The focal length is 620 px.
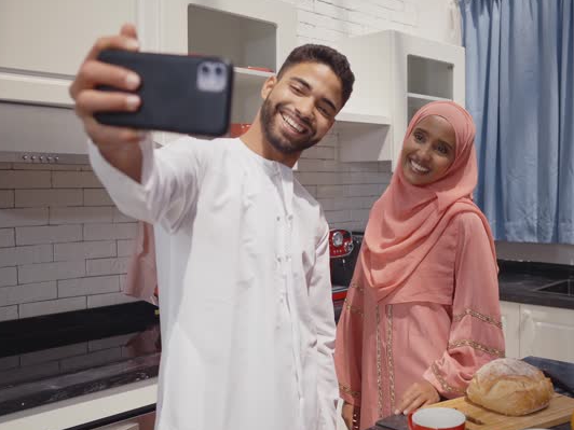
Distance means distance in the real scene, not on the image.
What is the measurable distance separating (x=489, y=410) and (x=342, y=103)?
67 centimetres

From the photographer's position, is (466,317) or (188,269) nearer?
(188,269)

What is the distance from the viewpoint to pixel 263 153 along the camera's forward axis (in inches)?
49.3

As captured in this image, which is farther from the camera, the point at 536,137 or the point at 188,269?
the point at 536,137

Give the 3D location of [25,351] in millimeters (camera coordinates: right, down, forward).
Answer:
(-829, 436, 2041)

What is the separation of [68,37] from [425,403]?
4.72 feet

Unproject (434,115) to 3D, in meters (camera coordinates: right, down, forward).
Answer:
(0.40, -0.27, 1.66)

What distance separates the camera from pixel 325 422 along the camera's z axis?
1.30m

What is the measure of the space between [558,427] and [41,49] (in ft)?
5.40

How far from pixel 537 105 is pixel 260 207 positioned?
2387 mm

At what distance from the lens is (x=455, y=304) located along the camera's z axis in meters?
1.57

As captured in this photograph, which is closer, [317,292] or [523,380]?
[523,380]

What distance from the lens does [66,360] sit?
1937 millimetres

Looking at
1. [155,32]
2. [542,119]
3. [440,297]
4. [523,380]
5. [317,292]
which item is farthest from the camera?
[542,119]

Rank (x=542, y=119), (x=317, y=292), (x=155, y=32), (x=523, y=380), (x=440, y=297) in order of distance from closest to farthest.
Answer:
(x=523, y=380) → (x=317, y=292) → (x=440, y=297) → (x=155, y=32) → (x=542, y=119)

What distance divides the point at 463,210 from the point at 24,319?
5.08ft

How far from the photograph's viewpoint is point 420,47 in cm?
304

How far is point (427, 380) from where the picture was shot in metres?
1.49

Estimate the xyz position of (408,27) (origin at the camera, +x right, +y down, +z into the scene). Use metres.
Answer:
(0.73, -1.13, 3.66)

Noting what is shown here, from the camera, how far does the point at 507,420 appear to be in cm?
107

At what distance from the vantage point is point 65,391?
1.68 metres

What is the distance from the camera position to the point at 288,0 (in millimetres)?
3053

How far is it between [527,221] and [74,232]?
7.17ft
